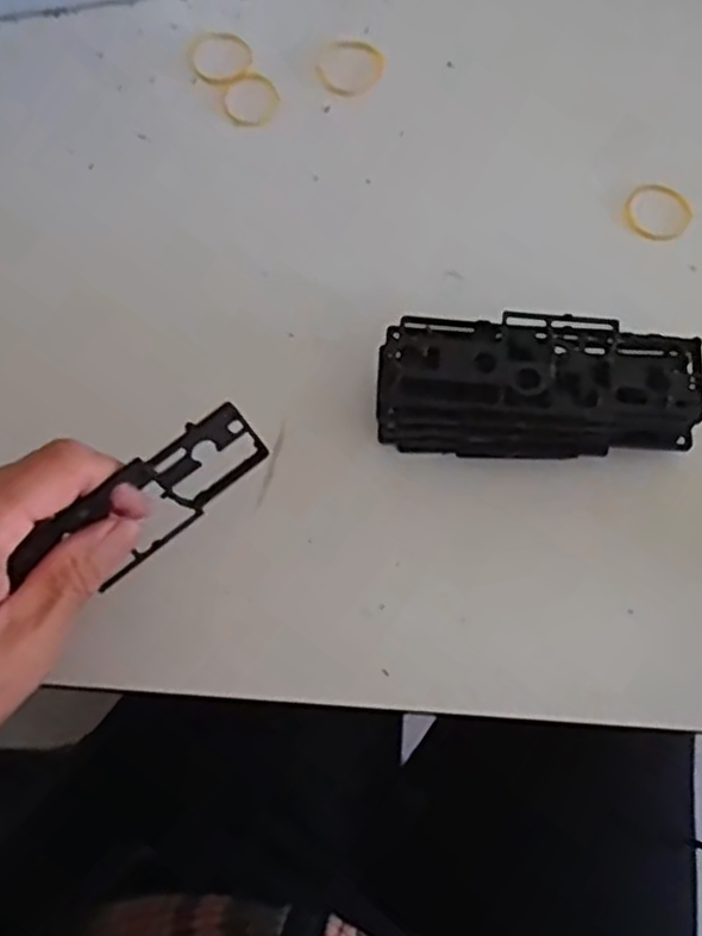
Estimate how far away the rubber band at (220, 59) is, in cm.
41.2
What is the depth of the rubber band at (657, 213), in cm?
39.4
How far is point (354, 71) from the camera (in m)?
0.415
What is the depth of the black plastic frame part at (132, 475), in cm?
29.6
